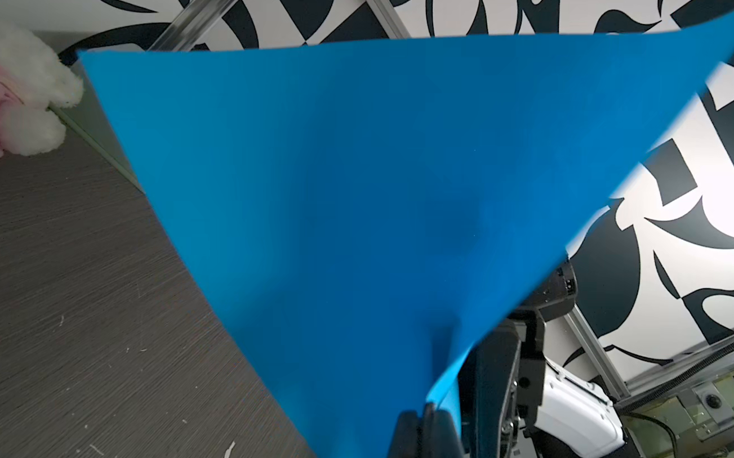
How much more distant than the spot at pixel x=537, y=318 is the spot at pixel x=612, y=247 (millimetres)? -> 468
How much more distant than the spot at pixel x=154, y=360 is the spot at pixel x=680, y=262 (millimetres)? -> 84
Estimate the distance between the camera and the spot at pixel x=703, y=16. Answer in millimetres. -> 523
